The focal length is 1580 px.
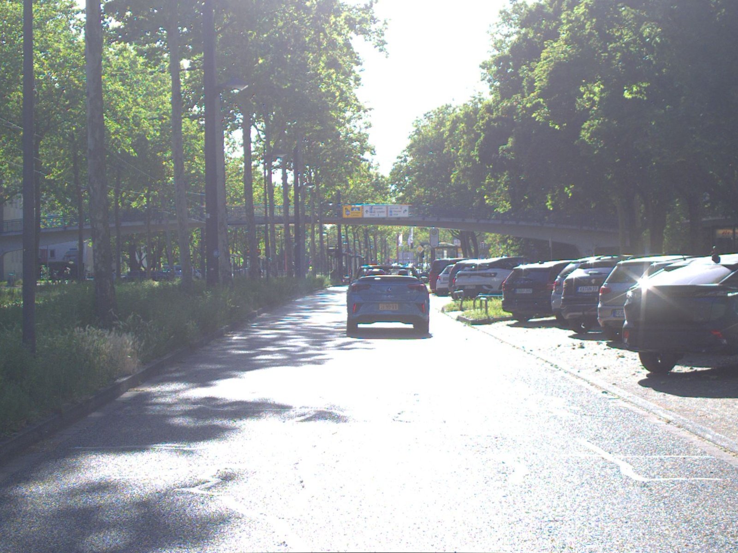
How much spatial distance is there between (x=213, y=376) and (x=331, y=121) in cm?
5095

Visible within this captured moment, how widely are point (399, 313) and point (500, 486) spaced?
22010 mm

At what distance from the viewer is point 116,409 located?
1626 cm

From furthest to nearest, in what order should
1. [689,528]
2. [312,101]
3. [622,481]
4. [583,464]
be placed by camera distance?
[312,101], [583,464], [622,481], [689,528]

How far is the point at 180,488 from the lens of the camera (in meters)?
10.9

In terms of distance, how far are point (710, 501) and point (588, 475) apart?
1366 millimetres

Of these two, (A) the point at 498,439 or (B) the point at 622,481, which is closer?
(B) the point at 622,481

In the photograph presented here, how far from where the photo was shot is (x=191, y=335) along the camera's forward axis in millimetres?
24342

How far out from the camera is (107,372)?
16.7 m

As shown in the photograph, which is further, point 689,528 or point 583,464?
point 583,464

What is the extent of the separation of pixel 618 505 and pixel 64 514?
348 centimetres

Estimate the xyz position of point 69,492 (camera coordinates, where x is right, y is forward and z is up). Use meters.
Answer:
(-2.01, 10.58, -1.44)

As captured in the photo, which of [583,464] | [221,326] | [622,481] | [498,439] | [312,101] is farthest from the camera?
[312,101]

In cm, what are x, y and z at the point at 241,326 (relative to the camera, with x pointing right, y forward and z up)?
(-278, 3455, -108)

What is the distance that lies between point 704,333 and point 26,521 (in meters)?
11.4

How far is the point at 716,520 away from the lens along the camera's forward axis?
953 centimetres

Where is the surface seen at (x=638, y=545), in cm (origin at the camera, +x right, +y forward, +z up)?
(150, 879, -149)

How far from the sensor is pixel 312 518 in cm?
957

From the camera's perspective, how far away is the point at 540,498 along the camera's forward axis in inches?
411

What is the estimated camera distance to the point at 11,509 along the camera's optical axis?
986 cm

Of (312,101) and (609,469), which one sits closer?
(609,469)

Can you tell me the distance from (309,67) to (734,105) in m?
30.5

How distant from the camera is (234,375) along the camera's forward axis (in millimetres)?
21264
